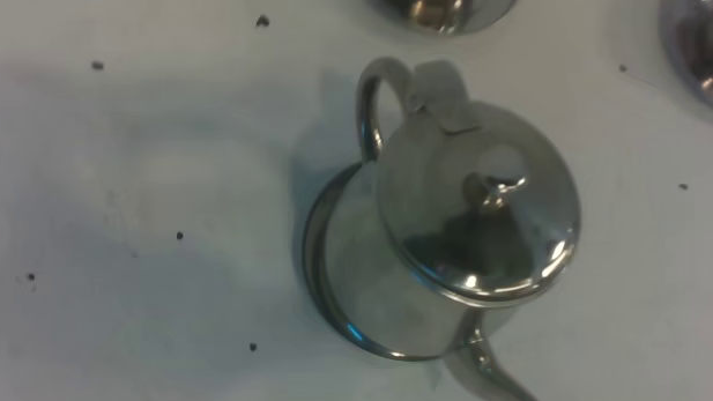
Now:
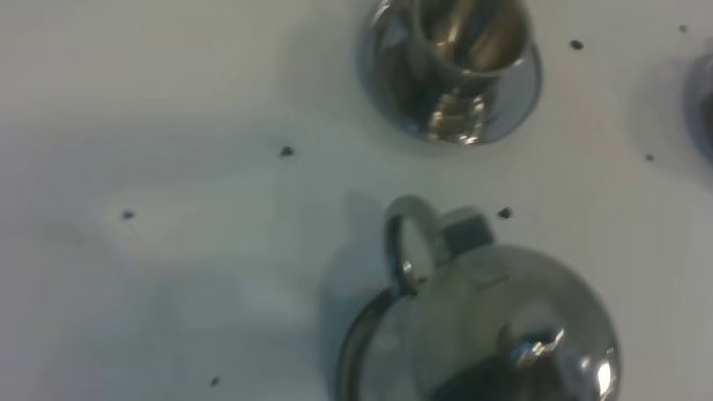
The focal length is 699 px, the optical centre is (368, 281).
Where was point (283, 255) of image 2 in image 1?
[253, 124]
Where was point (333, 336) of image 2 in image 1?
[299, 208]
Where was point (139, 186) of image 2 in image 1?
[110, 39]
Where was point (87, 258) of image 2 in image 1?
[53, 104]
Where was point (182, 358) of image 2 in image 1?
[145, 213]
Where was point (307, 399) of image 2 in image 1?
[270, 265]
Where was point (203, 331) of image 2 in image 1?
[168, 189]
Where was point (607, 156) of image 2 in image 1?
[581, 62]
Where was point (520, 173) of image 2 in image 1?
[496, 70]
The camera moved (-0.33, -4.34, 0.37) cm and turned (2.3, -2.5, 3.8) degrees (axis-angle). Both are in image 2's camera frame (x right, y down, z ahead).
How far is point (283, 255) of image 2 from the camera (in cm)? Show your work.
In image 1: (253, 124)
Lens distortion: small
With the camera's turn undone = (253, 124) rotated by (-2.3, 2.5, -3.8) degrees = (276, 161)
Disparity in y = 161 - 255 = -94 px
Pixels from centre = 161 - 281 = -120 px
Depth = (focal length * move down - pixels from centre * move ahead) / disparity = (699 * (-4.34) - (-120) * 0.37) / (-94) = (-3033.66 - (-44.4)) / (-94) = -2989.26 / (-94) = 31.8 cm
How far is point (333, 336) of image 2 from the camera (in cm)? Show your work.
In image 1: (299, 208)
Lens distortion: small
With the camera's turn undone = (299, 208) rotated by (-2.3, 2.5, -3.8) degrees = (326, 240)
Disparity in y = 240 - 336 = -96 px
Pixels from centre = 240 - 281 = -41 px
Depth = (focal length * move down - pixels from centre * move ahead) / disparity = (699 * (-4.34) - (-41) * 0.37) / (-96) = (-3033.66 - (-15.17)) / (-96) = -3018.49 / (-96) = 31.4 cm
